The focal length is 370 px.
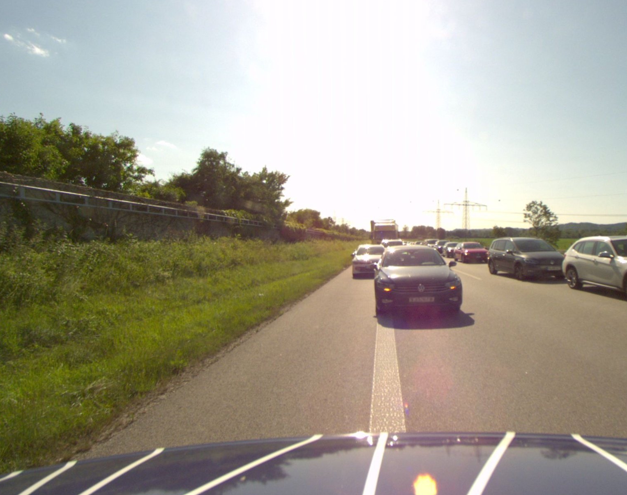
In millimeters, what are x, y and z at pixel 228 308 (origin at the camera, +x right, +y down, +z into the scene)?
(-2043, 1573, 10313)

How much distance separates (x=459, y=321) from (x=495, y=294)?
4064 millimetres

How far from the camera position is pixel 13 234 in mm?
8903

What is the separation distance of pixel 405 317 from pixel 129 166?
11993mm

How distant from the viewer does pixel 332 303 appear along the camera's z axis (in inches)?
413

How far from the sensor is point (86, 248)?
1091cm

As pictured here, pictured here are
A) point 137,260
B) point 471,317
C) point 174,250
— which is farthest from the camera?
point 174,250

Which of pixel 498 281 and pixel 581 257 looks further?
pixel 498 281

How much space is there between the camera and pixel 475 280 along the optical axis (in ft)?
46.7

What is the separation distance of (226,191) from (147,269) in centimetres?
1370

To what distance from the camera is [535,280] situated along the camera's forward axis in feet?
43.5

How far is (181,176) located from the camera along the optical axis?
75.7 ft

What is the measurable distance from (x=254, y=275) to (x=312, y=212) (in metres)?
38.2

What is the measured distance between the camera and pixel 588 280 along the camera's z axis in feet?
29.1

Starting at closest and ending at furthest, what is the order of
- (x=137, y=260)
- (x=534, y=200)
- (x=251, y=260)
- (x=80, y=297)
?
(x=80, y=297)
(x=137, y=260)
(x=251, y=260)
(x=534, y=200)

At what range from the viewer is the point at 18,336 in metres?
6.59

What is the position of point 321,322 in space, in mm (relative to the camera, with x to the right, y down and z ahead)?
(262, 1588, 7995)

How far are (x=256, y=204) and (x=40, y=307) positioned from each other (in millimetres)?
18641

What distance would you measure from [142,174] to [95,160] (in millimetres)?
1344

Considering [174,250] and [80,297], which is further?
[174,250]

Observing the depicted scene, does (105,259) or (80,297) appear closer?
(80,297)

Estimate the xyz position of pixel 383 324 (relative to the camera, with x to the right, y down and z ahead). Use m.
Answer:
(1.50, 1.56, 7.46)

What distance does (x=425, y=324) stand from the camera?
7140 millimetres
